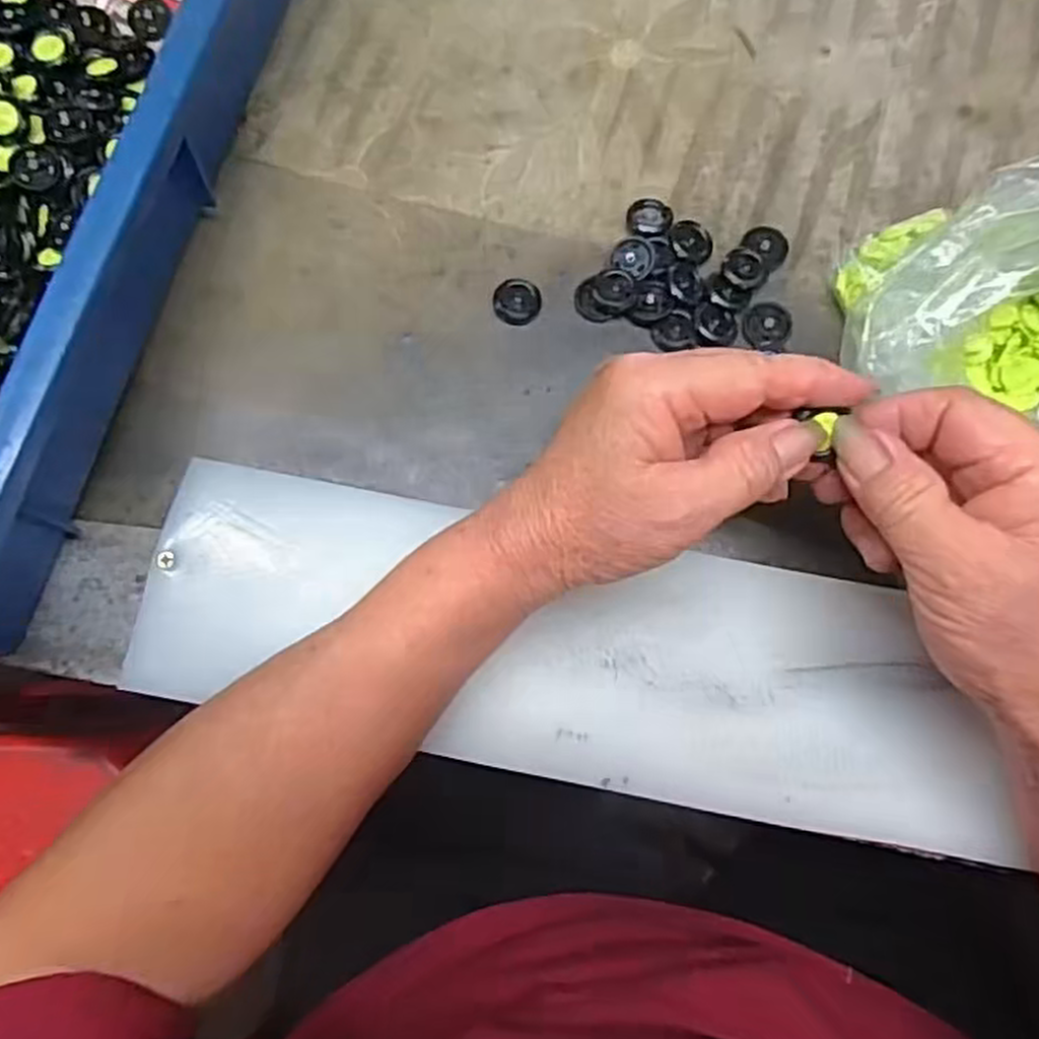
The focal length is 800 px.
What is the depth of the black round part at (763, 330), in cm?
34.0
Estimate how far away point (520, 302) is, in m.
0.338
